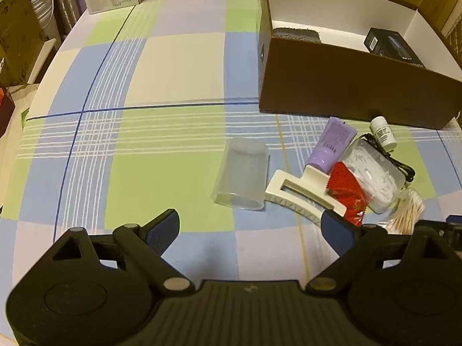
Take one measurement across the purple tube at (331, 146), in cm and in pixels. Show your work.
True size ~ 3.3 cm
Opposite edges: (318, 139), (342, 152)
Size in the image = sqrt((342 - 318)**2 + (152 - 139)**2) = 27 px
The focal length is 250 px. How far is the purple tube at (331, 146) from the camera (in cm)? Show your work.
Depth = focal length * true size / size in the image = 250 * 3.3 / 27 = 30.6 cm
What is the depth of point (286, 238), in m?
0.251
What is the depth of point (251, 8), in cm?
47.4
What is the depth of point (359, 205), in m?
0.242
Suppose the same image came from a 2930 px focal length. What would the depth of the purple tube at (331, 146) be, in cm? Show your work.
Depth = focal length * true size / size in the image = 2930 * 3.3 / 27 = 358.1 cm
